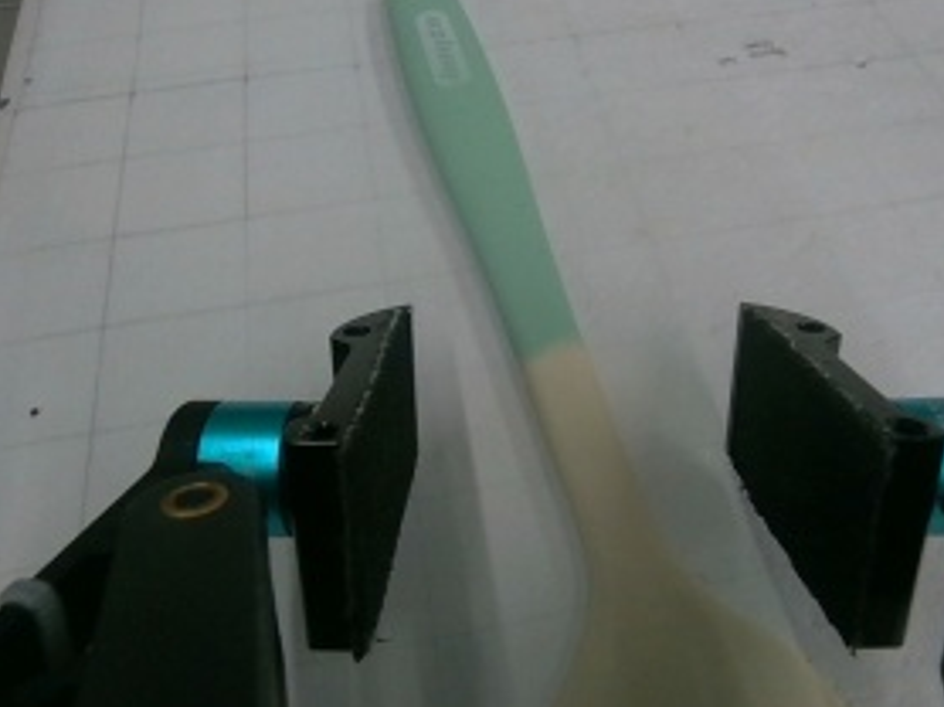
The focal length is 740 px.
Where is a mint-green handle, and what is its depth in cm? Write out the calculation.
Location: (456, 96)
Endpoints: (443, 172), (515, 143)
Apparent span = sqrt((515 - 443)^2 + (172 - 143)^2) = 78 px
Real span ≈ 1.5 cm
Distance from the camera = focal length * real span / apparent span = 740 * 1.5 / 78 = 14.2 cm
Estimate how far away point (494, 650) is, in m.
0.097
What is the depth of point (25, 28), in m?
0.167
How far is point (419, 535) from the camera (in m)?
0.105
